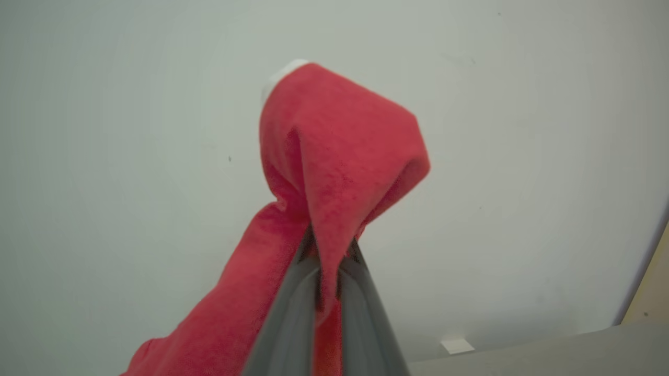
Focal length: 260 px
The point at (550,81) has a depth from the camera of 463 millimetres.
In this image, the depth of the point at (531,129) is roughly 484 millimetres.
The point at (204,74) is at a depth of 383 millimetres.
